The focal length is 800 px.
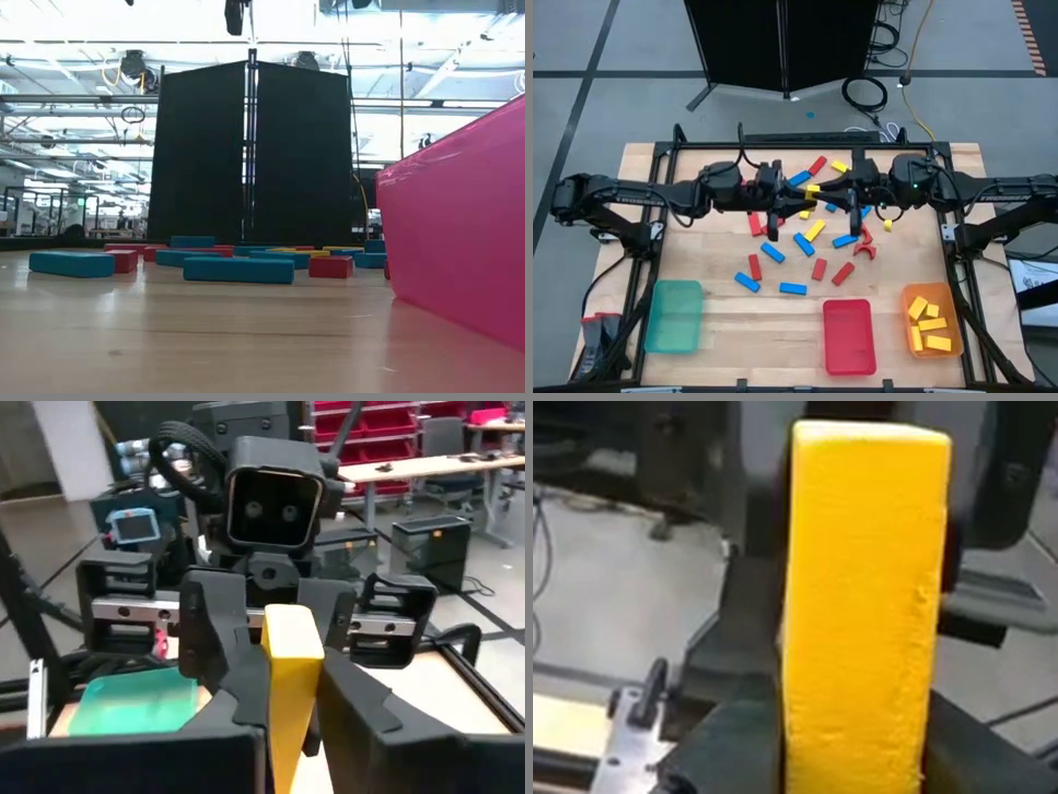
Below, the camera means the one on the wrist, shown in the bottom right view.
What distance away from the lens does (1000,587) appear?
3.903 feet

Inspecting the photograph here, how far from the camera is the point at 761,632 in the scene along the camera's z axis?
0.543m

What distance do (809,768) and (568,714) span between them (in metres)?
0.681

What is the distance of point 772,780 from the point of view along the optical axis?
0.078 m

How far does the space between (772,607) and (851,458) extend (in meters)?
0.464

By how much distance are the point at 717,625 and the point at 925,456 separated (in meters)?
0.466

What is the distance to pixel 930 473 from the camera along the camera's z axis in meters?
0.084

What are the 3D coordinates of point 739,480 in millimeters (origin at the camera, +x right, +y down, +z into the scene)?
(-8, -17, 117)

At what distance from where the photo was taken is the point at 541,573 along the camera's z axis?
122.66 inches

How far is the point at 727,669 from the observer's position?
537mm

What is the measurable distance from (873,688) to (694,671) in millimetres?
454

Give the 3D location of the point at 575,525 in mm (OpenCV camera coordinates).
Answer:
(-1016, -333, 3682)

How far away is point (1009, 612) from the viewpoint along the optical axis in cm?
109.6

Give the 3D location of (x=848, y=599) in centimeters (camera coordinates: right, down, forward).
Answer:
(0.6, 0.0, 8.7)

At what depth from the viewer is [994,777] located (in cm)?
7.6

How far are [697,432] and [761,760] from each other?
8.7 centimetres

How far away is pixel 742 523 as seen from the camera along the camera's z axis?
11.5 cm
